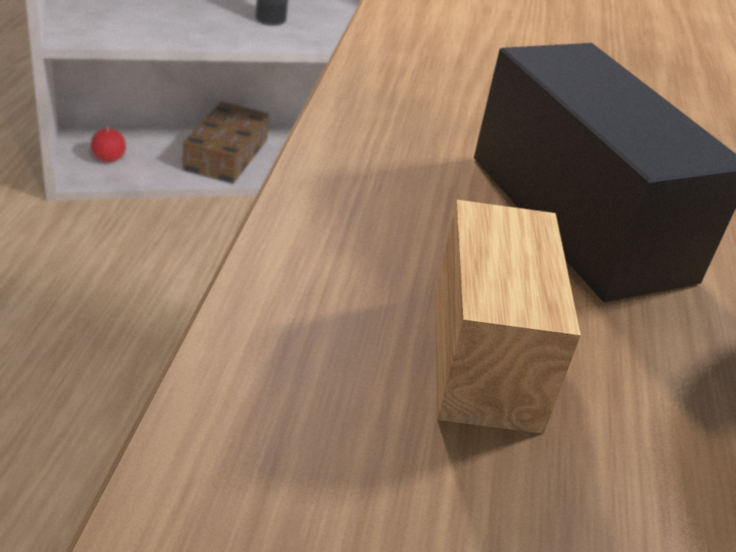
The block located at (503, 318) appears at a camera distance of 0.21 meters.
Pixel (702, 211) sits 0.27 meters from the camera.
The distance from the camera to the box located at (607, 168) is 0.27 meters.
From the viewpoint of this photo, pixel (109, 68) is 1.63 meters away.
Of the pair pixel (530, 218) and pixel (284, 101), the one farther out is pixel (284, 101).
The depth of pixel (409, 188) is 0.32 meters.
